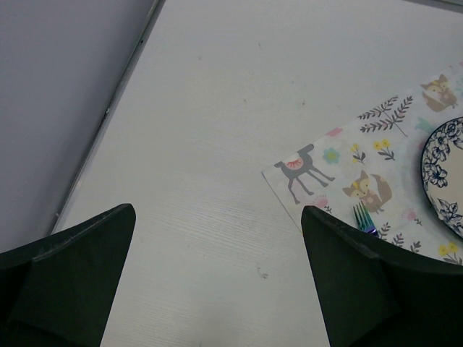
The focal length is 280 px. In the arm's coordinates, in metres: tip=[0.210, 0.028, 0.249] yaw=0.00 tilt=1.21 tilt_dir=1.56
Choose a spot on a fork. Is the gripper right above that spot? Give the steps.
Fork: pixel (364, 215)
Going straight down, the gripper lands at: (220, 248)
Error right in the image ≈ 0.204 m
Error up in the image ≈ 0.046 m
Image right, in the arm's axes = (cos(yaw), sin(yaw)) = (cos(0.00), sin(0.00)) = (1.000, 0.000)
Image up, in the arm's axes = (-sin(yaw), cos(yaw)) = (0.000, 1.000)
Move = error right × image right + error up × image up = 0.204 × (1.000, 0.000) + 0.046 × (0.000, 1.000) = (0.204, 0.046) m
New position = tip + move = (0.210, 0.028) + (0.204, 0.046) = (0.414, 0.074) m
Length of the move = √(0.204² + 0.046²) = 0.209 m
Lined up (within 0.02 m)? 0.209 ≥ 0.02, so no
